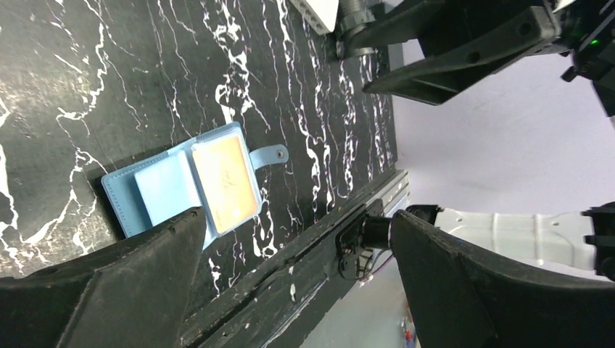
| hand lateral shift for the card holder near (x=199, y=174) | Left: 9cm |
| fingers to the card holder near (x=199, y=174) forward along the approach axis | 11cm |
